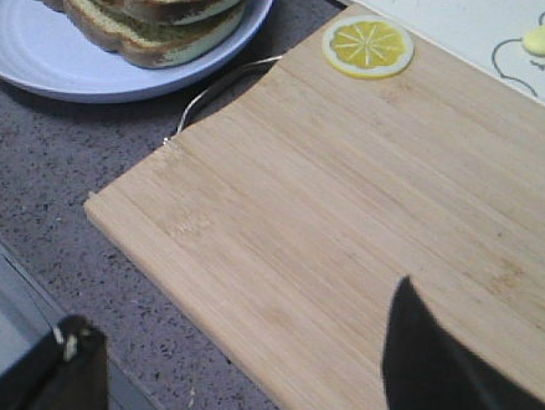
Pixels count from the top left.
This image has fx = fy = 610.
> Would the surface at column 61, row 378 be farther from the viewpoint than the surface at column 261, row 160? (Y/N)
N.
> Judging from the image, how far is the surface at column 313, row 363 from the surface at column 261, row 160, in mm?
119
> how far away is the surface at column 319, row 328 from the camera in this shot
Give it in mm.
294
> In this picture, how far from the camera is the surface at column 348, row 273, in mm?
311
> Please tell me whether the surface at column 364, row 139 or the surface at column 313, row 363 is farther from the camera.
surface at column 364, row 139
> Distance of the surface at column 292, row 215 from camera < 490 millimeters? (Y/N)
Y.
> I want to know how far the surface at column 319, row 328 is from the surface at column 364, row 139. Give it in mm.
121
